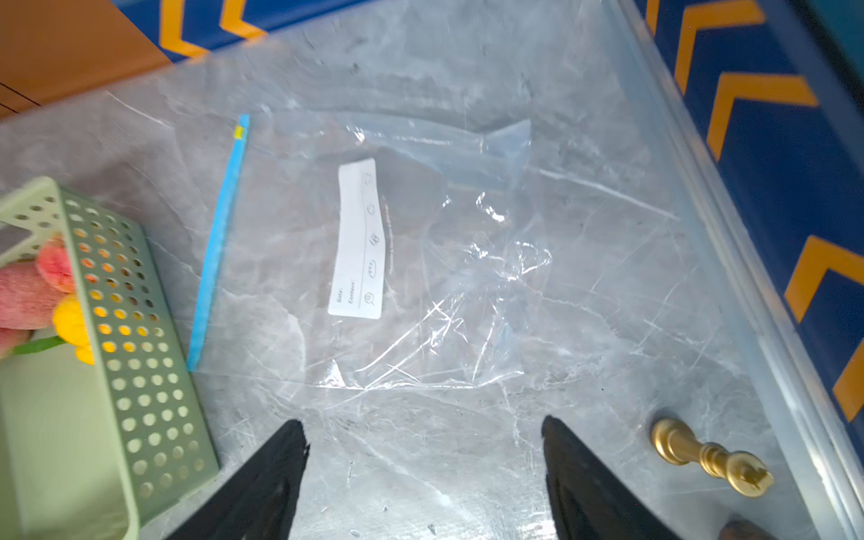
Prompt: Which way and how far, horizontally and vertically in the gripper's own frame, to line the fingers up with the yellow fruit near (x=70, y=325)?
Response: Move the gripper 29.6 cm left and 6.8 cm down.

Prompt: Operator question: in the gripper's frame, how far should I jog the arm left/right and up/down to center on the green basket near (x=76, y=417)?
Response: Move 34.2 cm left and 17.2 cm down.

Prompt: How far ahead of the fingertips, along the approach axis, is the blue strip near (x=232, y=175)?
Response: Close to 27.9 cm.

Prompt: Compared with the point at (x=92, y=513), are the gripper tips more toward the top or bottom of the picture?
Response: The gripper tips are closer to the top edge than the point at (x=92, y=513).

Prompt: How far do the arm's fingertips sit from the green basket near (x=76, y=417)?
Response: Looks like 40.7 cm.

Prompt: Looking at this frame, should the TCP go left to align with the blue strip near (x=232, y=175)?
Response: Yes

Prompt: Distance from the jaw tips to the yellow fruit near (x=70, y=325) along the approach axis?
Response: 14.0 cm or so.

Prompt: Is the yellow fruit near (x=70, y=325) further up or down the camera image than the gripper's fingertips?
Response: The yellow fruit near (x=70, y=325) is further up in the camera image.

